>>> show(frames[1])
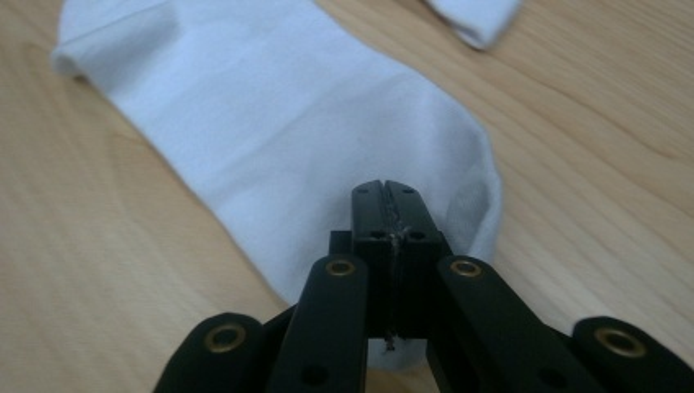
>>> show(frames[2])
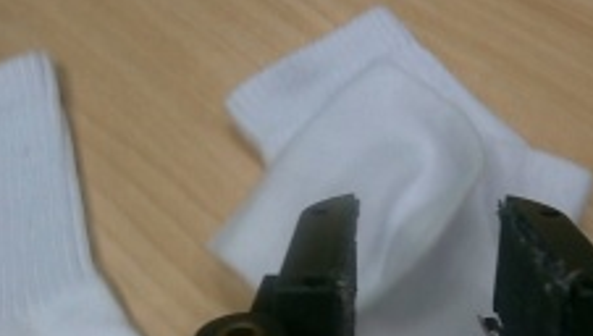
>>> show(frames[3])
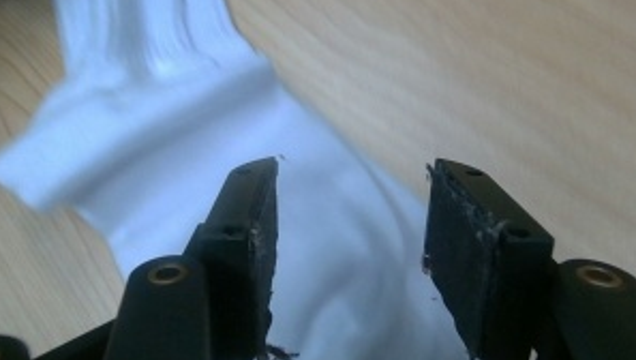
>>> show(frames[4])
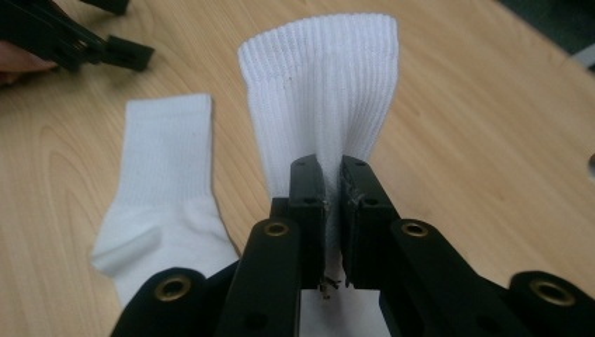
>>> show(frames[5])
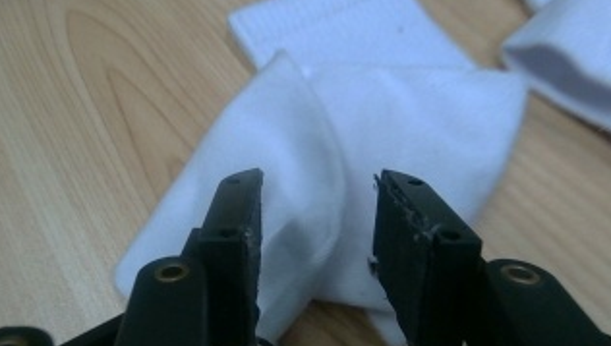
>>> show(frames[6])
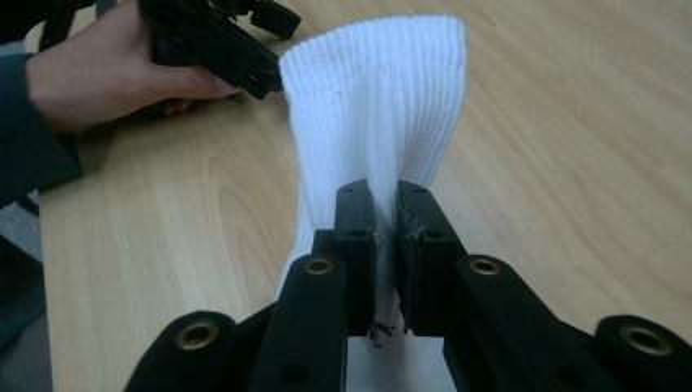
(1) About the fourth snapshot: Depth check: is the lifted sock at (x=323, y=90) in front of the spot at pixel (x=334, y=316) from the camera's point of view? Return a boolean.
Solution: True
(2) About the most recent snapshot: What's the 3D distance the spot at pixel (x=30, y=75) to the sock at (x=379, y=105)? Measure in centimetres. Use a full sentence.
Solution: The spot at pixel (x=30, y=75) and the sock at (x=379, y=105) sit about 24.1 cm from each other.
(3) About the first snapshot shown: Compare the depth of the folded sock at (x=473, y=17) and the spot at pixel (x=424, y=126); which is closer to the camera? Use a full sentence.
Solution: Between the spot at pixel (x=424, y=126) and the folded sock at (x=473, y=17), the nearer to the camera turns out to be the spot at pixel (x=424, y=126).
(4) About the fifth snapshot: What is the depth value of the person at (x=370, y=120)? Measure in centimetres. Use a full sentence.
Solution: From the lens, the person at (x=370, y=120) is about 12.9 cm away.
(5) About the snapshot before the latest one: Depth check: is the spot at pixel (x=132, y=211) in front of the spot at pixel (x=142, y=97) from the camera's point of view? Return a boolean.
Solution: True
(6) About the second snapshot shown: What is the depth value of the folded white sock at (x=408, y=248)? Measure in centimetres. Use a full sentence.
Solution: The camera sees the folded white sock at (x=408, y=248) at a depth of 15.0 cm.
